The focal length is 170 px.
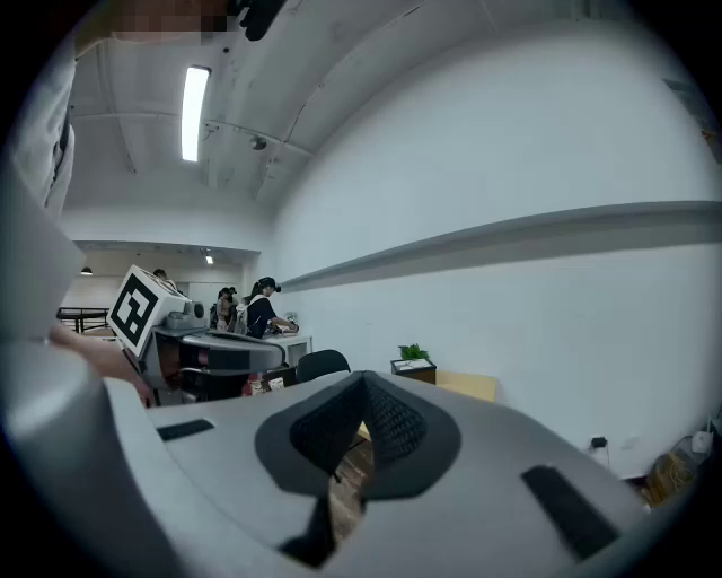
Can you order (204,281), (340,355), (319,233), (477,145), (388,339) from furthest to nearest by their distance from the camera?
(204,281), (319,233), (340,355), (388,339), (477,145)

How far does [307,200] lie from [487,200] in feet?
6.519

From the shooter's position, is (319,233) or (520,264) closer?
(520,264)

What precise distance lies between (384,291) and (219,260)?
202.26 inches

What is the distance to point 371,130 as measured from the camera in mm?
1193

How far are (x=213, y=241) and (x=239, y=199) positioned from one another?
3.217ft

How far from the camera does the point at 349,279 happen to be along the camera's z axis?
1556mm

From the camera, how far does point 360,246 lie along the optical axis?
1233 millimetres

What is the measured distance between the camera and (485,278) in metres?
0.779

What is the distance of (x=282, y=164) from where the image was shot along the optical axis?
2068 millimetres

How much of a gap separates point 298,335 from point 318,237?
1231mm

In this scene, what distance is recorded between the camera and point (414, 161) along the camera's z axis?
0.909 metres

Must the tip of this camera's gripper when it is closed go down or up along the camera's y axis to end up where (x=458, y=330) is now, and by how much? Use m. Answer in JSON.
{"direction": "down", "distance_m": 0.190}

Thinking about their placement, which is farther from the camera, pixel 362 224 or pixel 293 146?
pixel 293 146

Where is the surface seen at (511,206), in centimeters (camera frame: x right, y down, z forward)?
(64.1, -35.1, 55.5)

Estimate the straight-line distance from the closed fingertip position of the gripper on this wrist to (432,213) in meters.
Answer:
0.937

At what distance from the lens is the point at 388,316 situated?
1.230m

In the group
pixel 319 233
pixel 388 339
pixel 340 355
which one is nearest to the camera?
pixel 388 339

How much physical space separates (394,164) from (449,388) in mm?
1397

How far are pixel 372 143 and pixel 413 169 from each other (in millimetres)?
582

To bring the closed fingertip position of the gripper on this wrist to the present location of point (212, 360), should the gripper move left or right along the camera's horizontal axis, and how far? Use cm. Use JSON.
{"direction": "left", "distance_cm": 13.0}

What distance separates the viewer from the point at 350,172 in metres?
1.368

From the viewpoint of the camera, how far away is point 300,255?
6.573ft

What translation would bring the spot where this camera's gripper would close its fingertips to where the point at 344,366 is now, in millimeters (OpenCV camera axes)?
(-148, 612, 1242)

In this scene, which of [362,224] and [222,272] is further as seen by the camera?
[222,272]

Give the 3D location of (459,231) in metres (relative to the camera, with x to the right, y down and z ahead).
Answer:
(0.480, -0.275, 0.760)

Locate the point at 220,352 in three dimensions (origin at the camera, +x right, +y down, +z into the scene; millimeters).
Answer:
(-130, 60, 123)
